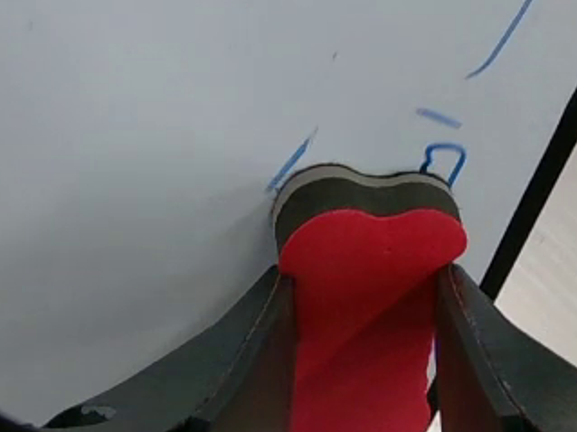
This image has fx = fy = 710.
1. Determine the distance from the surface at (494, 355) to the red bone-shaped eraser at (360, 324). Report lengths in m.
0.060 m.
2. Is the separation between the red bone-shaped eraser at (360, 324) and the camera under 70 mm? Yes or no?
No.
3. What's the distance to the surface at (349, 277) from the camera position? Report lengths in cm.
14.6 cm.
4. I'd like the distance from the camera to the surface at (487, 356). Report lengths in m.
0.092 m.
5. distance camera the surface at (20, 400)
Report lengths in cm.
17.9 cm.
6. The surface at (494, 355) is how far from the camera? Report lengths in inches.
3.7 in.
